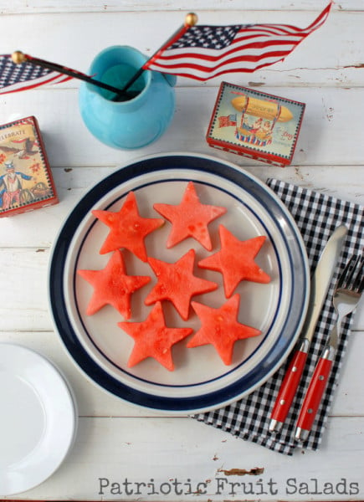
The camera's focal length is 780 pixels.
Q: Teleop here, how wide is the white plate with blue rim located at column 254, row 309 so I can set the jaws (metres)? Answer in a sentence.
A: The breadth of the white plate with blue rim located at column 254, row 309 is about 0.270m.
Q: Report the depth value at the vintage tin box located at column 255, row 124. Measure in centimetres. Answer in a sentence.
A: The camera sees the vintage tin box located at column 255, row 124 at a depth of 82.8cm.
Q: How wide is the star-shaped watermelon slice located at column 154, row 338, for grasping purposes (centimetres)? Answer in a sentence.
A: The true width of the star-shaped watermelon slice located at column 154, row 338 is 7.4cm.
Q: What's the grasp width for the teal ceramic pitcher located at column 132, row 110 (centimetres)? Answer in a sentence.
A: The real width of the teal ceramic pitcher located at column 132, row 110 is roughly 10.2cm.
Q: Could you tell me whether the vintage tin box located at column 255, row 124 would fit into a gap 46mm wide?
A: no
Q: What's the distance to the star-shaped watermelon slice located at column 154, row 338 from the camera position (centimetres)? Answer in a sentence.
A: From where the picture was taken, the star-shaped watermelon slice located at column 154, row 338 is about 80.0cm away.
